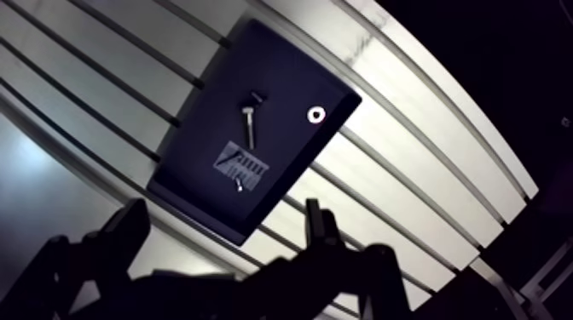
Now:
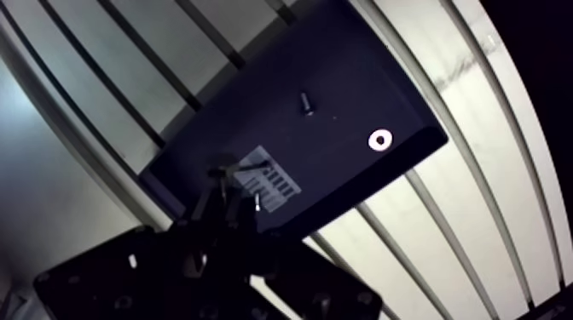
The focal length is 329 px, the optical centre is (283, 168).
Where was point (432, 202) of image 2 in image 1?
[374, 151]
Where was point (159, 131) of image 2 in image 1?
[155, 150]
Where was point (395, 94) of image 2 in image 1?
[316, 77]
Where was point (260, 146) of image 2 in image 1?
[230, 141]
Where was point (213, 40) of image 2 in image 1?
[179, 74]
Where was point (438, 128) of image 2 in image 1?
[353, 93]
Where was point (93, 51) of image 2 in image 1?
[91, 102]
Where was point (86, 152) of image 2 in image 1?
[101, 182]
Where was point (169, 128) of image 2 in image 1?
[161, 145]
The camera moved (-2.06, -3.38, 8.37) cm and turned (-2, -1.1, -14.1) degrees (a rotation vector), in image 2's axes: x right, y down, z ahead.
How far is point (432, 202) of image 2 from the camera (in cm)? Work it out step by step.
In image 1: (374, 151)
Lens distortion: too large to triangulate
Estimated depth ~ 26.3 cm
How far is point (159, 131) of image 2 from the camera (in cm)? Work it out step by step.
In image 1: (155, 150)
Lens distortion: too large to triangulate
Estimated depth ~ 26.4 cm
